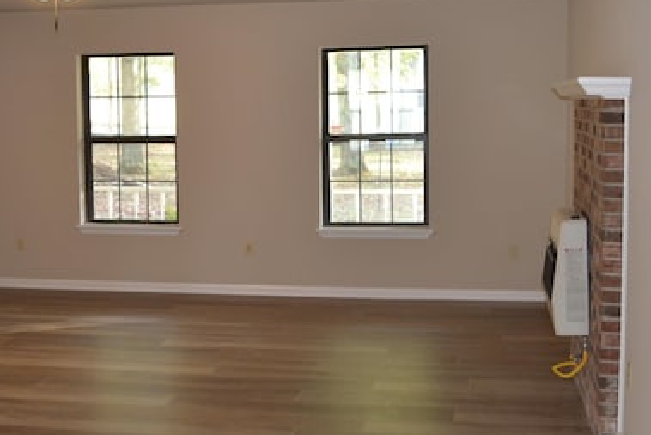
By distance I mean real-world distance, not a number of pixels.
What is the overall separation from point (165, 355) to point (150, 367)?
0.89 feet

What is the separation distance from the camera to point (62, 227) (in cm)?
809

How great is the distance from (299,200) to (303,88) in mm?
874

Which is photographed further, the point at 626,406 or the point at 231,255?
the point at 231,255

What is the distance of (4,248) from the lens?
8.20 meters

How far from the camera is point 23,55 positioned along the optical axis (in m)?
7.95

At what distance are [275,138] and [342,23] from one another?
1.03 meters

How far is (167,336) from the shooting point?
651 centimetres

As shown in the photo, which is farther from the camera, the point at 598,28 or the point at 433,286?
the point at 433,286

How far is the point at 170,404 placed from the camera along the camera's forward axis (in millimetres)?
5059

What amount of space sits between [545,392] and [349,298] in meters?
2.66

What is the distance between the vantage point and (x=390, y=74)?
7.62 meters

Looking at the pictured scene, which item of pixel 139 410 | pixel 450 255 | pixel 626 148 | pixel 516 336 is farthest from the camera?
pixel 450 255

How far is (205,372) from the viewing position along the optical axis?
5.67m

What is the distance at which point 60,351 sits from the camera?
612 centimetres

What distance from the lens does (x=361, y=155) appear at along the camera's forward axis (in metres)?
7.72

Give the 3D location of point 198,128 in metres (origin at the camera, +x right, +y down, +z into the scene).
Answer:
(-1.01, -0.71, 7.76)

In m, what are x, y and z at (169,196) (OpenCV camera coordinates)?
(-1.28, -0.17, 8.02)

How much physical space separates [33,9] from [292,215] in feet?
8.75

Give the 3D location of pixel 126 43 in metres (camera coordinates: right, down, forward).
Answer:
(-1.60, -1.40, 7.79)

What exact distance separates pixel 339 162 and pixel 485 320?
1728mm

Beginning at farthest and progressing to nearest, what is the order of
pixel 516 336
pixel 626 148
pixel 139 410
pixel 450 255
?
pixel 450 255 > pixel 516 336 > pixel 139 410 > pixel 626 148
